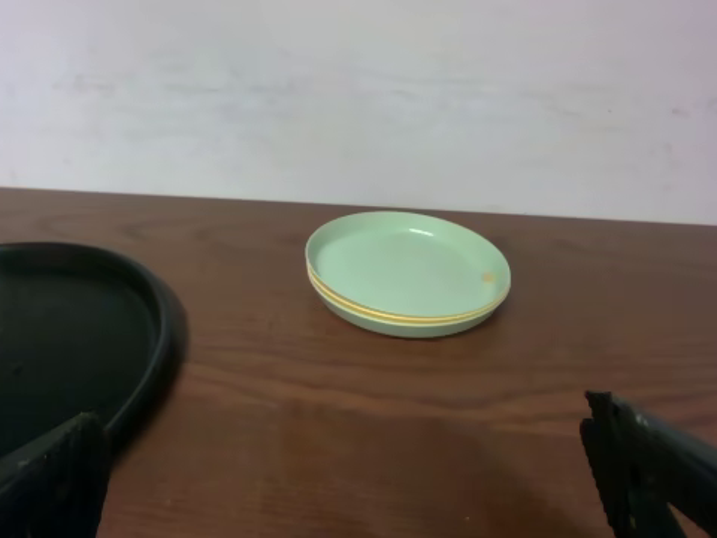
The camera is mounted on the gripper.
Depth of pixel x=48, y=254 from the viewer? 0.463 m
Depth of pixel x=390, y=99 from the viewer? 0.555 m
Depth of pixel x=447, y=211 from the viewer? 0.616 m
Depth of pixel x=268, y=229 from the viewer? 0.558 m
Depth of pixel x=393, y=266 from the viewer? 0.476 m
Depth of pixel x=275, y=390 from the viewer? 0.339 m
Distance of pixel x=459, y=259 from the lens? 0.487 m
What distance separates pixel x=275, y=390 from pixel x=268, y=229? 0.260 m
